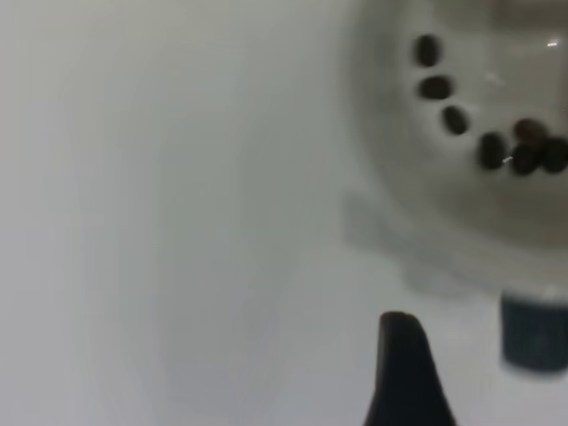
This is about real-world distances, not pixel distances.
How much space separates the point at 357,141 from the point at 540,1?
74 mm

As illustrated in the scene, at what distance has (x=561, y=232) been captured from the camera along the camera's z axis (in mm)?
206

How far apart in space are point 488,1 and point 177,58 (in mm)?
119

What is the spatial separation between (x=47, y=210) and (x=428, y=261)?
7.06 inches

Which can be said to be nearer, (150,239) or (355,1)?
(355,1)

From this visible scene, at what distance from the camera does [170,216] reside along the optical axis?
0.265 meters

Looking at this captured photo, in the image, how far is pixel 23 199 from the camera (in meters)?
0.292

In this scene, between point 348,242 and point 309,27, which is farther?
point 348,242

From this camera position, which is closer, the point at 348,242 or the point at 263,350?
the point at 348,242

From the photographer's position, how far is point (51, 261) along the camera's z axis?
0.300 meters

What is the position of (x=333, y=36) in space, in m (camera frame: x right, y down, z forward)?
(0.018, -0.063, 0.216)

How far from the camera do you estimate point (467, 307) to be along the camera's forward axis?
22.7cm

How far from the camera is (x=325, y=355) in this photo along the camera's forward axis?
258 millimetres

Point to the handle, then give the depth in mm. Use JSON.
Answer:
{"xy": [539, 332], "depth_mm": 218}

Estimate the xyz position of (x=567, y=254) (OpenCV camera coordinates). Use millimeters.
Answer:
(98, 14, 207)

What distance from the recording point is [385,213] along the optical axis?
0.226m

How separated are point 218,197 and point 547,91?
5.15 inches

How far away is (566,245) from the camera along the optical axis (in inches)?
8.12
